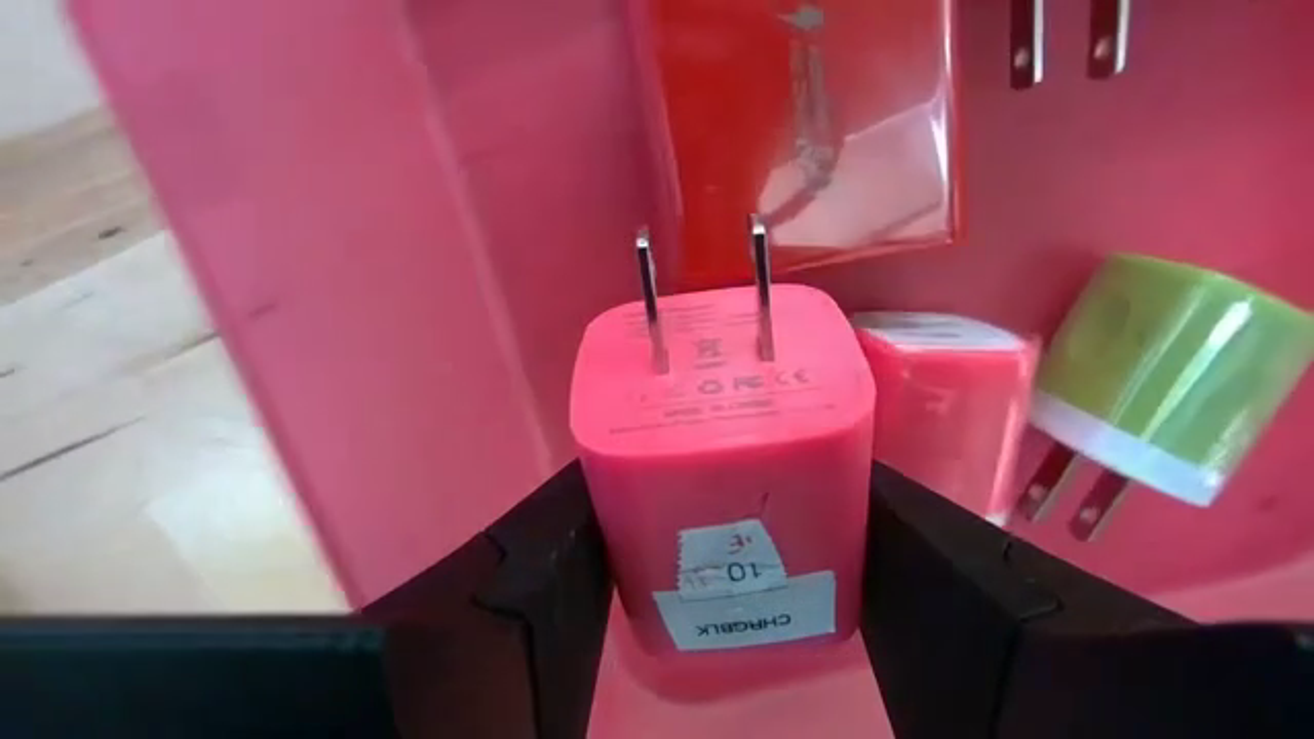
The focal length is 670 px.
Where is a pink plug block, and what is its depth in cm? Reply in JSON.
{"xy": [723, 440], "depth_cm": 7.0}
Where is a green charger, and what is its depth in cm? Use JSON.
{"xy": [1179, 352], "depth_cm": 10.2}
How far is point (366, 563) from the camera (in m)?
0.14
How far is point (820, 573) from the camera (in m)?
0.08
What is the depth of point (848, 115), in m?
0.09
